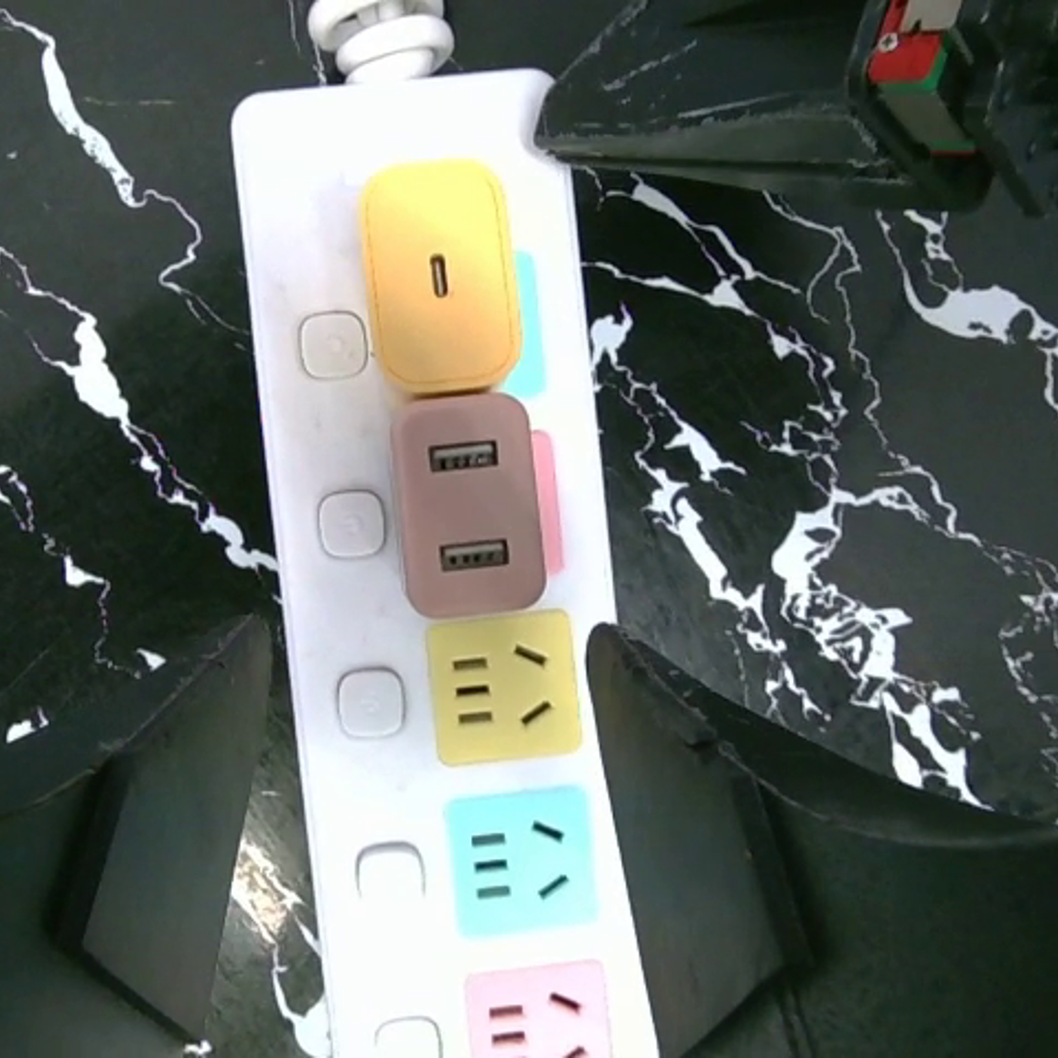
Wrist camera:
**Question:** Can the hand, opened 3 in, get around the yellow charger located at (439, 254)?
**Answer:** yep

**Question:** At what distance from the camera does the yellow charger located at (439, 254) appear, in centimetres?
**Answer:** 15.8 cm

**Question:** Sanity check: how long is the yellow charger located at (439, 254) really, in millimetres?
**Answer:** 43 mm

